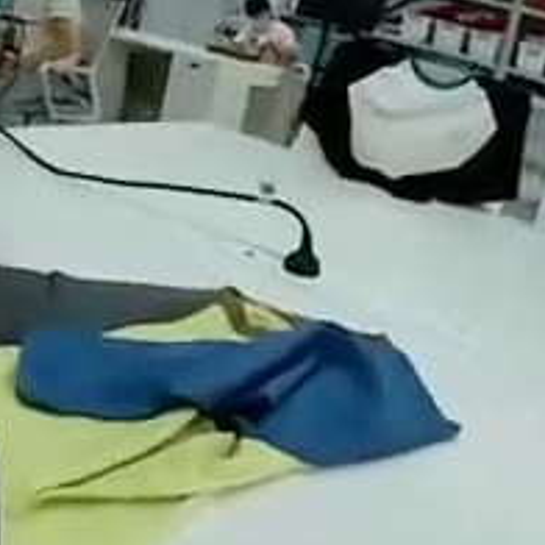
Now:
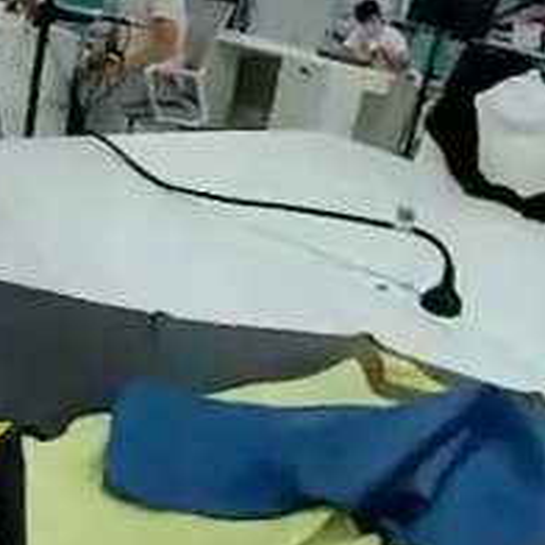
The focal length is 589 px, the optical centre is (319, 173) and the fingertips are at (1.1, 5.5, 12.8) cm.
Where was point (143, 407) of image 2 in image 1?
[45, 341]
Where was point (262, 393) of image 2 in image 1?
[142, 332]
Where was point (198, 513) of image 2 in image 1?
[91, 415]
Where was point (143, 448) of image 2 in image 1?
[46, 369]
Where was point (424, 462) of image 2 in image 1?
[273, 378]
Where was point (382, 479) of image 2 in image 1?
[236, 389]
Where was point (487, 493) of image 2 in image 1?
[331, 406]
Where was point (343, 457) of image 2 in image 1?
[205, 374]
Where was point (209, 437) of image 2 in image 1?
[99, 362]
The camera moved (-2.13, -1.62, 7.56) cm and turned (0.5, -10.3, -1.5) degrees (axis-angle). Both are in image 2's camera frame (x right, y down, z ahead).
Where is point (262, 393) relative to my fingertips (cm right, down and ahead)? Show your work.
Same point in image 1: (142, 332)
Lens distortion: significant, but it mostly cancels in the depth
Without the rotation = (142, 332) rotated by (-0.5, 10.3, 1.5) degrees = (248, 328)
Shift in y = 328 - 393 = -65 px
Pixels from centre = 328 - 173 = 155 px
Depth = (focal length * move down - pixels from centre * move ahead) / shift = (589 * (-1.62) - 155 * 7.56) / (-65) = (-954.18 - 1171.8) / (-65) = -2125.98 / (-65) = 32.7 cm
Right of the camera: about -3.3 cm
Down from the camera: about 12.9 cm
From the fingertips = (right, down, depth) - fingertips = (-3.3, 12.9, 32.7) - (1.1, 5.5, 12.8) = (-4.4, 7.4, 19.9) cm
Between the fingers? no
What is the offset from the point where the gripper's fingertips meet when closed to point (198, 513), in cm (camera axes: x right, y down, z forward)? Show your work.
Same point in image 1: (91, 415)
Lens distortion: too large to triangulate
Depth: about 21.6 cm
Right of the camera: about -5.1 cm
Down from the camera: about 14.4 cm
From the fingertips = (right, down, depth) - fingertips = (-5.1, 14.4, 21.6) - (1.1, 5.5, 12.8) = (-6.2, 8.9, 8.8) cm
Between the fingers? no
